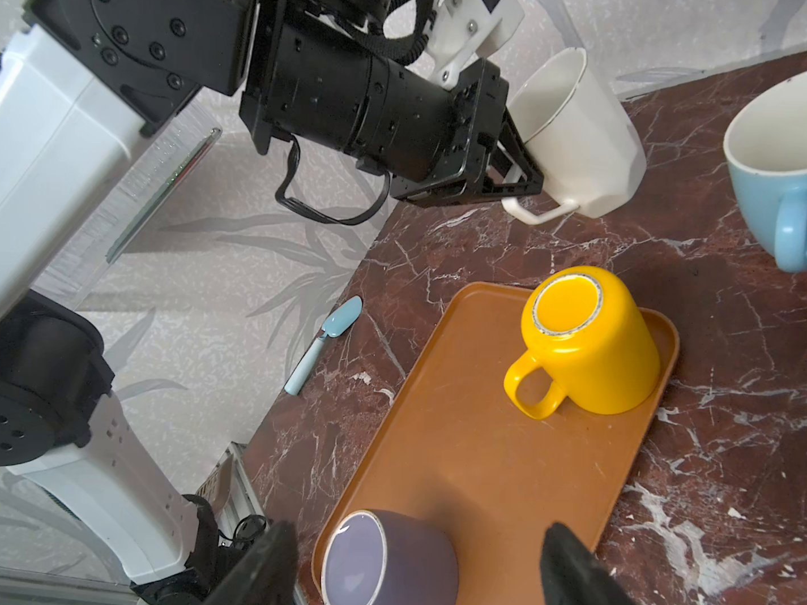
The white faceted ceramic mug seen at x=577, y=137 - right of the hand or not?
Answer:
Yep.
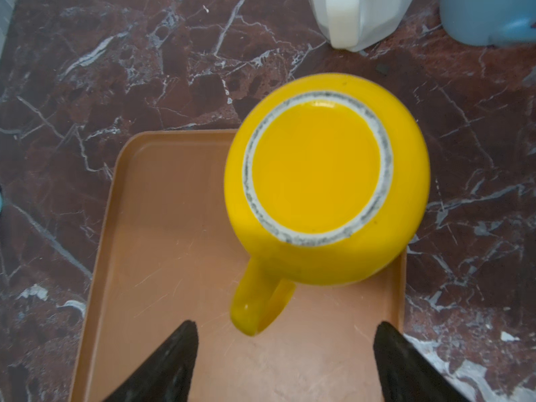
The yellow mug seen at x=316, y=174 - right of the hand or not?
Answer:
Yep.
